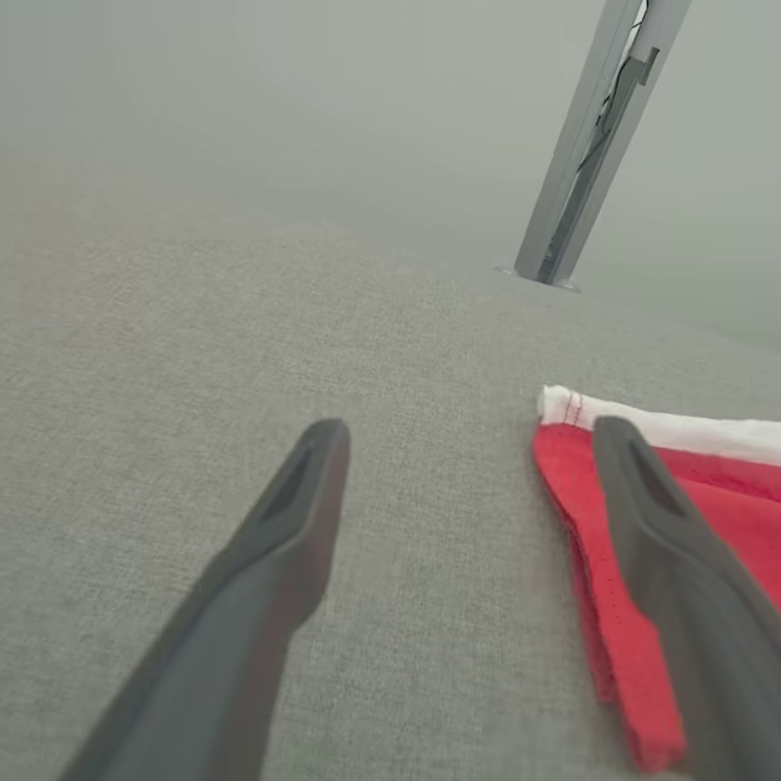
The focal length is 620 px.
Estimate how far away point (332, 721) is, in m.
0.162
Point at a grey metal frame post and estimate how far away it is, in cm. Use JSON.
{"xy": [623, 68], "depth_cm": 59.1}
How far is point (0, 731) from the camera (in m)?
0.140
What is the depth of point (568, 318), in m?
0.385
